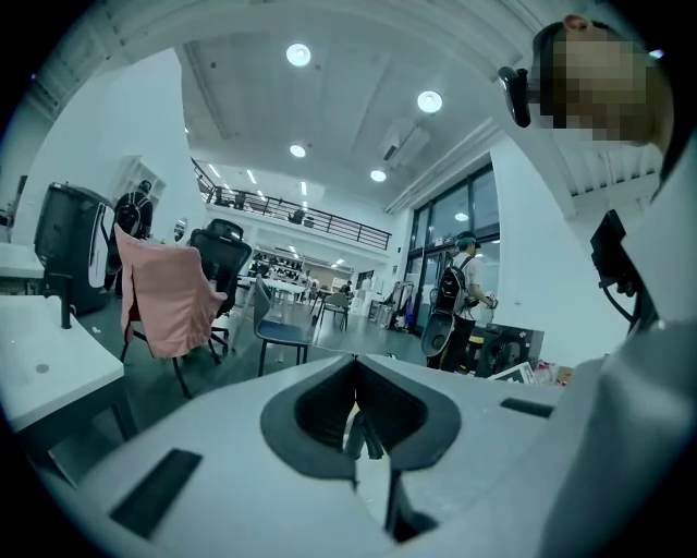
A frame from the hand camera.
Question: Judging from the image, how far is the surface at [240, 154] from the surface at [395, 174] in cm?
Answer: Approx. 597 cm.

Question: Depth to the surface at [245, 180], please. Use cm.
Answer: Approx. 557 cm.

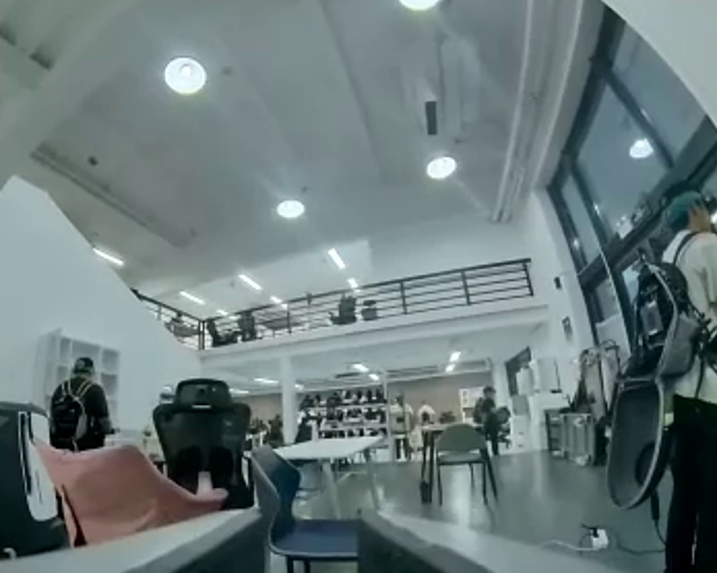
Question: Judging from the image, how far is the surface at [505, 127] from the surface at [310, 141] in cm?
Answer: Approx. 328 cm.

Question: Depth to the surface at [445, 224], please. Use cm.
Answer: Approx. 663 cm.

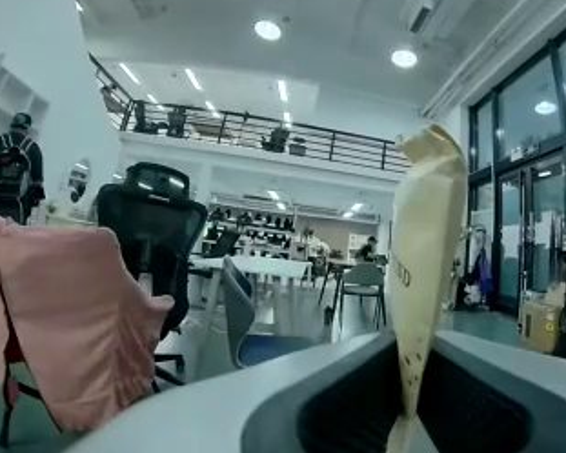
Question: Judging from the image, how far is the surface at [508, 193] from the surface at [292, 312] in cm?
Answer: Approx. 384 cm.

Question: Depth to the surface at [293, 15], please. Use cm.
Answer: Approx. 495 cm.

